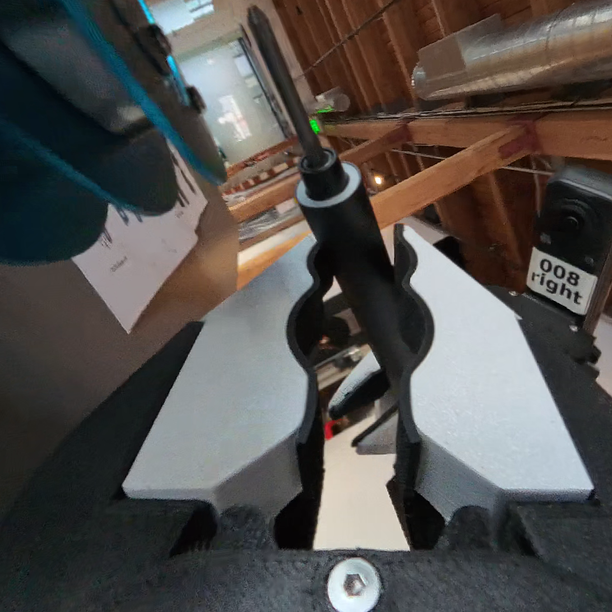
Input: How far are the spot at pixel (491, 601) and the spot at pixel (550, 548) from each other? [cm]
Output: Roughly 1.2 cm in a straight line.
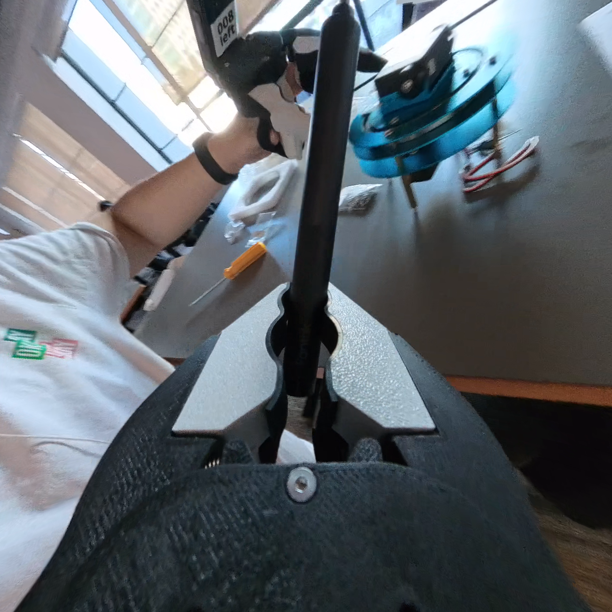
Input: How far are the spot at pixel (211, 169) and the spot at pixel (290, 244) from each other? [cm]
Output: Roughly 13.8 cm in a straight line.
